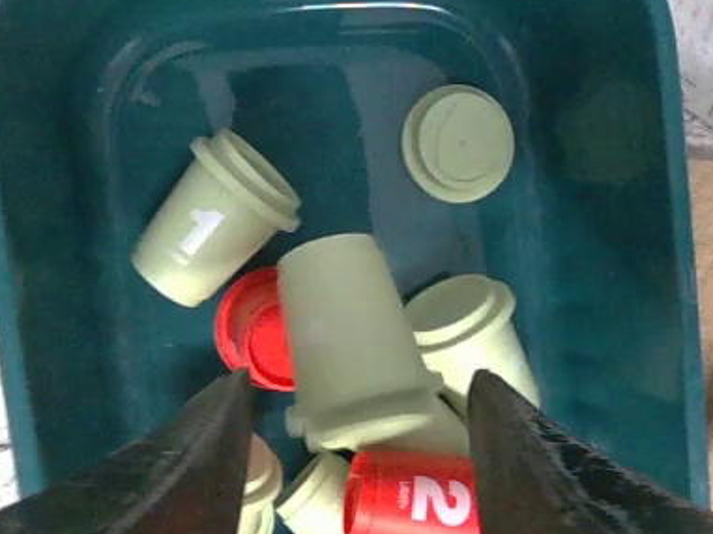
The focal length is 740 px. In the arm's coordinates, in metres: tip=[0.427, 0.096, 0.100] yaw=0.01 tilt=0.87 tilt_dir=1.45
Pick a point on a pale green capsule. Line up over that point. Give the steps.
Pale green capsule: pixel (352, 343)
Going straight down, the gripper lands at: (342, 395)
Offset right in the image ≈ 0.001 m
Offset up in the image ≈ 0.010 m
Image right, in the arm's axes = (cos(yaw), sin(yaw)) = (cos(0.01), sin(0.01)) = (1.000, 0.010)
Image up, in the arm's axes = (-sin(yaw), cos(yaw)) = (-0.010, 1.000)
Move = offset right · image right + offset up · image up = 0.001 · (1.000, 0.010) + 0.010 · (-0.010, 1.000) = (0.001, 0.010) m
New position = tip + move = (0.427, 0.096) + (0.001, 0.010) = (0.428, 0.106) m
Distance to move = √(0.001² + 0.010²) = 0.010 m
Lined up before moving (within 0.02 m)? 0.010 < 0.02, so yes
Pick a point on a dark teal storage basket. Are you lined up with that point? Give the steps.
Dark teal storage basket: pixel (51, 115)
Going straight down, the gripper lands at: (342, 395)
Offset right in the image ≈ -0.069 m
Offset up in the image ≈ 0.066 m
Image right, in the arm's axes = (cos(yaw), sin(yaw)) = (cos(0.01), sin(0.01)) = (1.000, 0.010)
Image up, in the arm's axes = (-sin(yaw), cos(yaw)) = (-0.010, 1.000)
Move = offset right · image right + offset up · image up = -0.069 · (1.000, 0.010) + 0.066 · (-0.010, 1.000) = (-0.070, 0.065) m
New position = tip + move = (0.427, 0.096) + (-0.070, 0.065) = (0.357, 0.161) m
Distance to move = √((-0.070)² + 0.065²) = 0.096 m
Lined up (within 0.02 m)? 0.096 ≥ 0.02, so no
